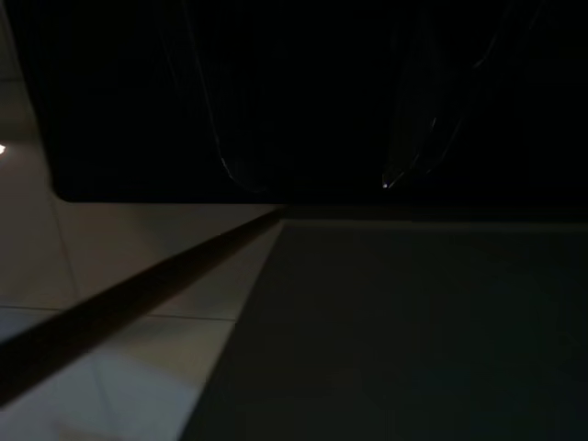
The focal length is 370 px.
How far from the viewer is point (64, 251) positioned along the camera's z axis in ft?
2.90
